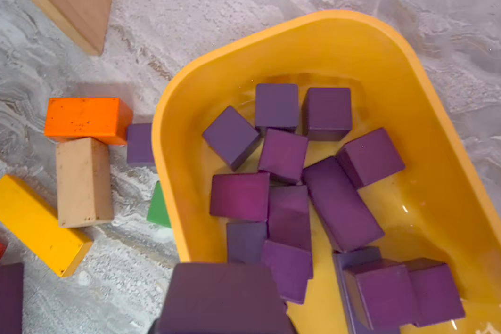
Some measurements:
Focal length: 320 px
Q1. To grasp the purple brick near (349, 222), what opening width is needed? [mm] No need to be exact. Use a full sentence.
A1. Edge to edge, the purple brick near (349, 222) spans 30mm.

